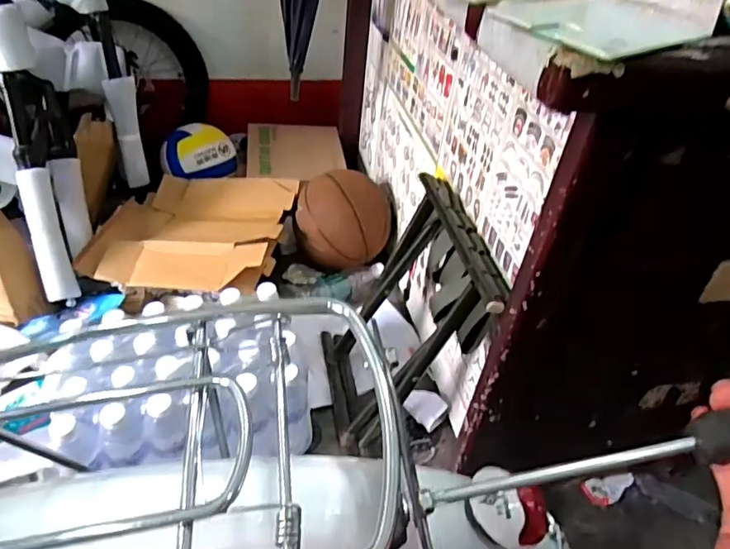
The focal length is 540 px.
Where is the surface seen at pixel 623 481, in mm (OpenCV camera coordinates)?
(464, 372, 980)

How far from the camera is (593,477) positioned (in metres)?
0.979

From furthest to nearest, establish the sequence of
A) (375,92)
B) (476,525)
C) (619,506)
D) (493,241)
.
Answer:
1. (375,92)
2. (619,506)
3. (493,241)
4. (476,525)

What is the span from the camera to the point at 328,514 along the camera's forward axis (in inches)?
11.65

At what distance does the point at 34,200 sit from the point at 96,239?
6.39 inches

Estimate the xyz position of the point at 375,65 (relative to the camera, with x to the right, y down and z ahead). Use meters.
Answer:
(0.026, -0.526, 1.375)

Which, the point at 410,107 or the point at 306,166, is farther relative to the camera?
the point at 306,166

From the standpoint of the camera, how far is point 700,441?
24.2cm

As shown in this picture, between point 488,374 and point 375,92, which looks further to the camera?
point 375,92

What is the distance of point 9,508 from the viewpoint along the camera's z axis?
0.281 meters

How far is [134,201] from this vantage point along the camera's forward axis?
50.10 inches

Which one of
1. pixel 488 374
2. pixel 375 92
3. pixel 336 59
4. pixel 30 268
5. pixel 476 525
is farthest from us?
pixel 336 59

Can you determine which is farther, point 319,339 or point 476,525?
point 319,339

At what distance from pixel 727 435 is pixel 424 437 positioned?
2.678 feet

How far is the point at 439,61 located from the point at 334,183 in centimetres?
37.2

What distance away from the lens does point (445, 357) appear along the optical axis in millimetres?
1009

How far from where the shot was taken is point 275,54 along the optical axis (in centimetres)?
163.6

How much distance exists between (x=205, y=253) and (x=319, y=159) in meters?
0.483

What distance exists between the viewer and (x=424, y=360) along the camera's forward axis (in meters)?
0.827

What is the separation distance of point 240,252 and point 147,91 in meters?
0.707

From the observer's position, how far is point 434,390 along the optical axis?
107.2 centimetres

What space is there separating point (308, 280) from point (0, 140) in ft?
2.217

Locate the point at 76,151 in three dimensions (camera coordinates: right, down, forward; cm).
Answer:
(-62.2, -26.4, 117.4)
